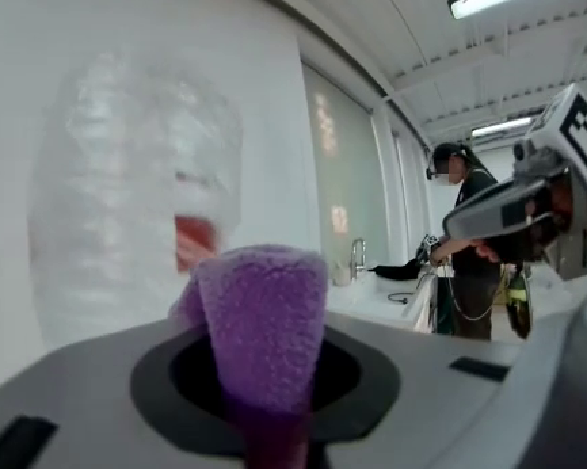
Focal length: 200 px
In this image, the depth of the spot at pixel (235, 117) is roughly 0.76 metres.
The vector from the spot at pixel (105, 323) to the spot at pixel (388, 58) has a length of 3.05 metres.
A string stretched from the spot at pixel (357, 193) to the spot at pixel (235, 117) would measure 1.34 metres.
